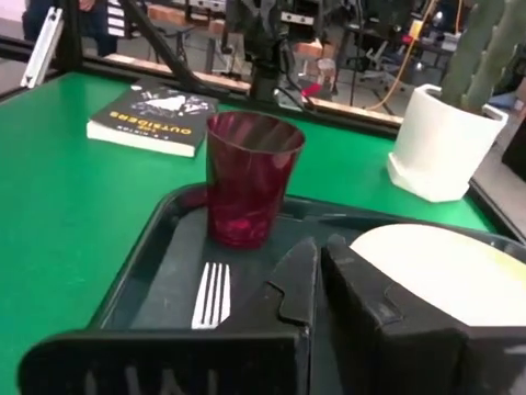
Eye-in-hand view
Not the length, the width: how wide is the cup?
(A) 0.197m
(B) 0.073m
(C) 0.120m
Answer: B
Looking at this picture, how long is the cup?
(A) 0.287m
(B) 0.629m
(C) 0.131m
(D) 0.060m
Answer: C
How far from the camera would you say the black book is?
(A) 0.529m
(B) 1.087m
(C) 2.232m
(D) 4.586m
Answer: A
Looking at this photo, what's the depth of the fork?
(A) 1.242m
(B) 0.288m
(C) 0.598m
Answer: B
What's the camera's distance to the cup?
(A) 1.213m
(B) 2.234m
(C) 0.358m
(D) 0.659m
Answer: C
